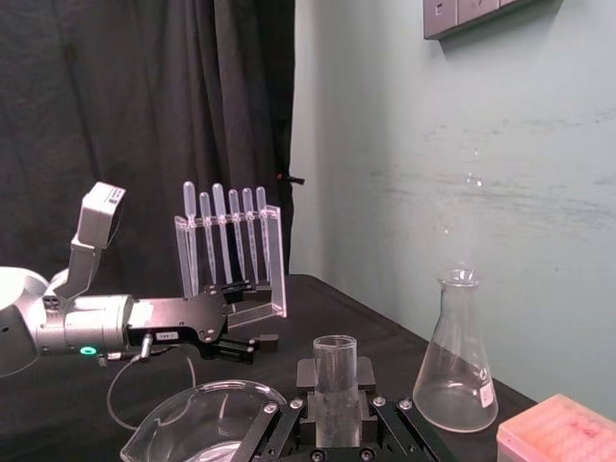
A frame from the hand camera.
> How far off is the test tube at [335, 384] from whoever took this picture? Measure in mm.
144 mm
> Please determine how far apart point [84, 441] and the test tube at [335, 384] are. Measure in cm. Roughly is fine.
37 cm
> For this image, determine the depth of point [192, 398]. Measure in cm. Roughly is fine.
26 cm
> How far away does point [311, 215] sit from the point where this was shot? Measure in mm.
1393 mm
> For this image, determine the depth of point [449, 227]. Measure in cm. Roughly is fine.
81 cm
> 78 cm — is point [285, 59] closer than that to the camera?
No
